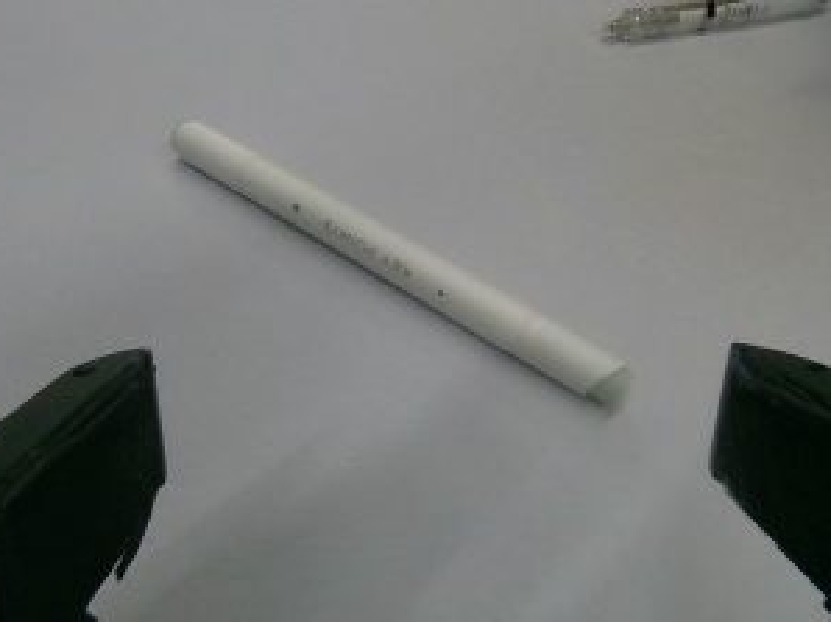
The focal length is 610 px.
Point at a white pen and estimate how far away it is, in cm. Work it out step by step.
Pixel: (397, 266)
Edge pixels: (176, 128), (623, 392)
Span in pixels = sqrt((623 - 176)^2 + (392 - 128)^2) = 519 px
Physical span: about 14.5 cm
Distance = focal length * physical span / span in pixels = 610 * 14.5 / 519 = 17.0 cm
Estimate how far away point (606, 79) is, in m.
0.245
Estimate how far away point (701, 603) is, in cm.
12.7
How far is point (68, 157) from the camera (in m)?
0.182
